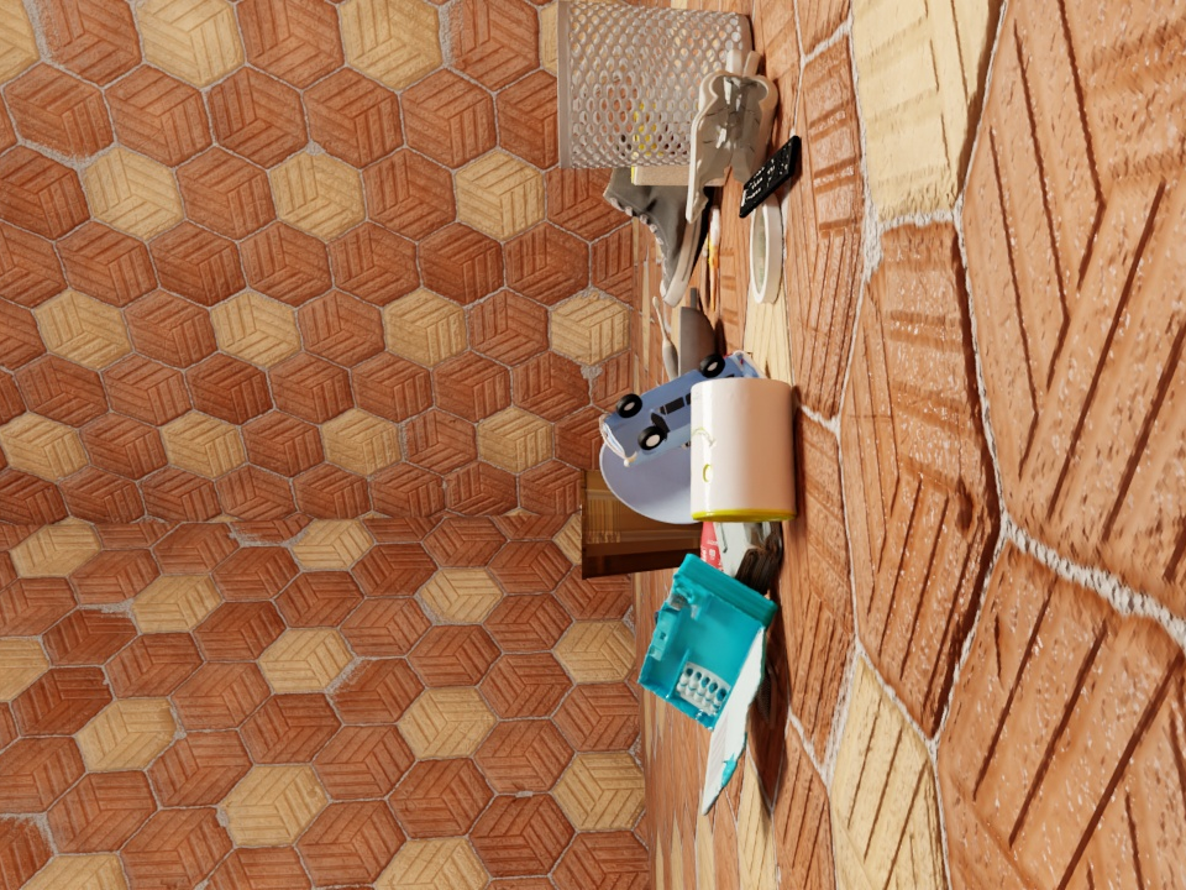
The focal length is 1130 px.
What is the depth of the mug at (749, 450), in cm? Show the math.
Edges: (742, 377), (742, 522)
Actual span across the view ≈ 11.4 cm
Span in the image = 522 − 377 = 145 px
Distance from the camera = focal length × actual span ÷ span in the image = 1130 × 11.4 ÷ 145 = 88.8 cm
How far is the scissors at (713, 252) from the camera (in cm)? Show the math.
Edges: (713, 206), (712, 312)
Actual span across the view ≈ 12.6 cm
Span in the image = √((713 − 712)² + (312 − 206)²) = 106 px
Distance from the camera = focal length × actual span ÷ span in the image = 1130 × 12.6 ÷ 106 = 134.3 cm
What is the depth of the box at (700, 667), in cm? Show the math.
Edges: (756, 591), (701, 813)
Actual span across the view ≈ 20.9 cm
Span in the image = √((756 − 701)² + (813 − 591)²) = 229 px
Distance from the camera = focal length × actual span ÷ span in the image = 1130 × 20.9 ÷ 229 = 103.1 cm
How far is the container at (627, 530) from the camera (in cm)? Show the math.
Edges: (580, 526), (701, 526)
Actual span across the view ≈ 14.4 cm
Span in the image = 701 − 580 = 121 px
Distance from the camera = focal length × actual span ÷ span in the image = 1130 × 14.4 ÷ 121 = 134.5 cm
